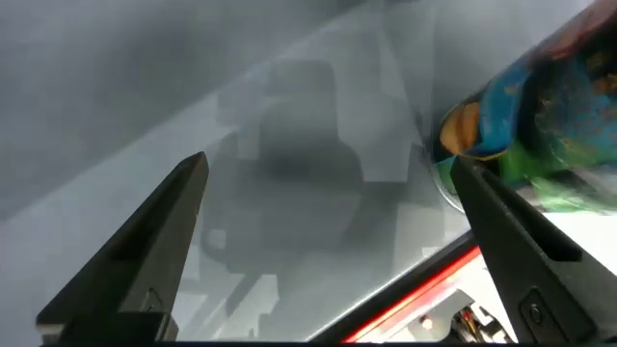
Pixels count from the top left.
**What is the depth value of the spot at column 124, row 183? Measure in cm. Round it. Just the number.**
18

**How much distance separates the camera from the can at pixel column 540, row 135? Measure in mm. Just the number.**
103

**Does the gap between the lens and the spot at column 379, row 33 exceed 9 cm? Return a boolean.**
True

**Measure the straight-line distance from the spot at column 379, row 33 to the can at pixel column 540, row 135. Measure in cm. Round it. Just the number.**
11

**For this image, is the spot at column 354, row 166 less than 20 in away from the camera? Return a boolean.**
True

